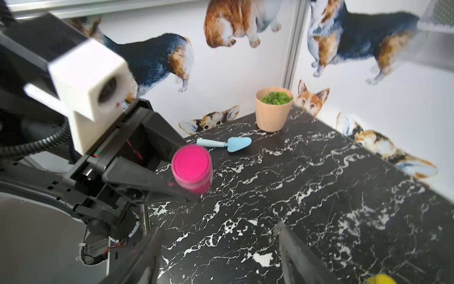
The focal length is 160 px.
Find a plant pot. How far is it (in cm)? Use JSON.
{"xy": [272, 114], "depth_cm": 55.2}
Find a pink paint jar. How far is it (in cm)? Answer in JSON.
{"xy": [191, 160], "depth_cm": 12.1}
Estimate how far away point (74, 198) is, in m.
0.275
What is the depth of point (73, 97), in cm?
7.8
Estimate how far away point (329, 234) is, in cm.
36.1
